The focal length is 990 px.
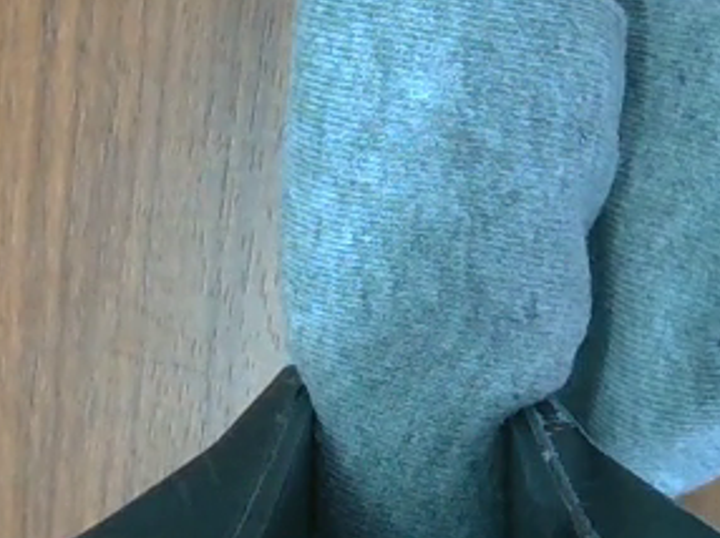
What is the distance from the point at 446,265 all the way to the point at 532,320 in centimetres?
1.2

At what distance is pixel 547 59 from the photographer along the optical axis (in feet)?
0.386

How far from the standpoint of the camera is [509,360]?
118 mm

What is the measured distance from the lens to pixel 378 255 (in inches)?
4.74

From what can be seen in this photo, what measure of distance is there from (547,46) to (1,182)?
10.8 centimetres

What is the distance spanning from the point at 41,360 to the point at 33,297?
1.2 centimetres

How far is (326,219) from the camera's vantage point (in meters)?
0.124

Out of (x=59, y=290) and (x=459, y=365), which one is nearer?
(x=459, y=365)

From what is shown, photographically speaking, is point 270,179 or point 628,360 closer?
point 628,360

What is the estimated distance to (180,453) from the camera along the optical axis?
7.09 inches

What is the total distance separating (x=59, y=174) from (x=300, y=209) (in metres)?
0.069

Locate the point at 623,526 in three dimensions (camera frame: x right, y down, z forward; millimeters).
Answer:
(23, 23, 86)

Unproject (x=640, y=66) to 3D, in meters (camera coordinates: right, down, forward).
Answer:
(0.037, -0.026, 0.127)

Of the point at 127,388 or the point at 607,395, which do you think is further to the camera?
the point at 127,388

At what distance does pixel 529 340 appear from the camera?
11.9cm

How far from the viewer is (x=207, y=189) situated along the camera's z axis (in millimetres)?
171

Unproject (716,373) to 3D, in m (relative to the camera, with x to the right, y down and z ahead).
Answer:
(0.045, 0.013, 0.123)

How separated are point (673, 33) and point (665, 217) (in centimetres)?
2.4

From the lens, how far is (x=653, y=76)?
0.413ft

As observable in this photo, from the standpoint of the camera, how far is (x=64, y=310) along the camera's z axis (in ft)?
0.597
